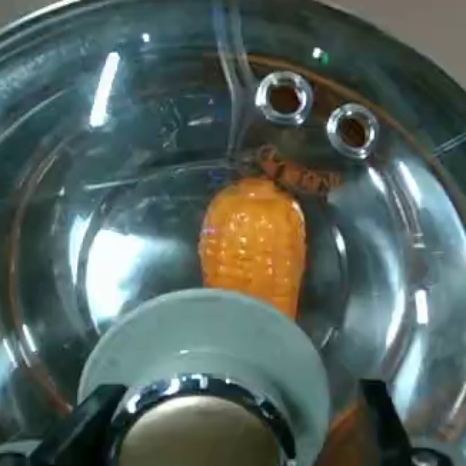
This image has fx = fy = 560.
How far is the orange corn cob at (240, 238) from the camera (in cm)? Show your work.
Real size: about 4.8 cm
Endpoints: (200, 231), (306, 252)
Size in the image = sqrt((306 - 200)^2 + (252 - 231)^2) = 108 px
Distance from the camera = focal length * real size / size in the image = 560 * 4.8 / 108 = 24.9 cm
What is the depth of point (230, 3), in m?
0.19
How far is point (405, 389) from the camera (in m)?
0.23
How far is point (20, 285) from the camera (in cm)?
23.4
